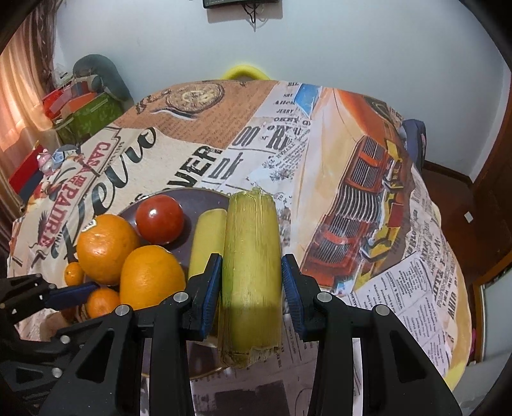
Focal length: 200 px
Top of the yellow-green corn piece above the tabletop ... 7 cm
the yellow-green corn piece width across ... 3 cm
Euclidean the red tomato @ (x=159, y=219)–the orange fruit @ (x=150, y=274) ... 6 cm
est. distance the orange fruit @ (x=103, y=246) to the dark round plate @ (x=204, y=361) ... 12 cm
